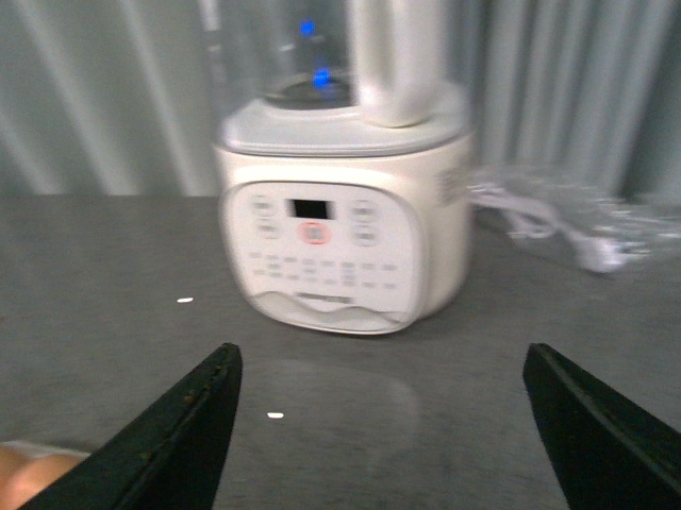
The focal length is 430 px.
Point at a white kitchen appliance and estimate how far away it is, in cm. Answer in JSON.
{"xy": [344, 153], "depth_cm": 26.5}
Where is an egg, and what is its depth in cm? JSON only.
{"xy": [40, 472], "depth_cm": 23.2}
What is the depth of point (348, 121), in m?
0.289
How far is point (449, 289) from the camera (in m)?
0.341
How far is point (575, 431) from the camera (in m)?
0.079
